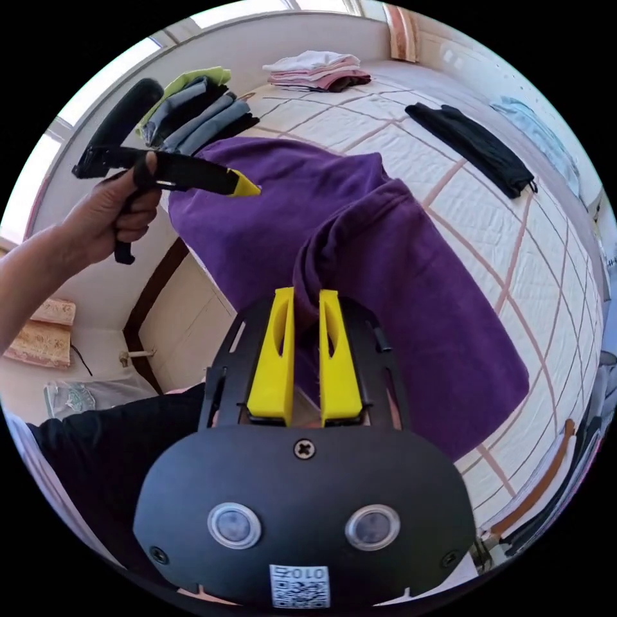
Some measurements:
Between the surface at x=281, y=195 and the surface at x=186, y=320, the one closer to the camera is the surface at x=281, y=195.
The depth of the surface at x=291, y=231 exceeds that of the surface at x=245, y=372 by 15 cm.
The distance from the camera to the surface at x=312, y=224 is 22 cm.
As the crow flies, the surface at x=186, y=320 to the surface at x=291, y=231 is 118 cm.
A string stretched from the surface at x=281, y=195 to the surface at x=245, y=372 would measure 26 cm.
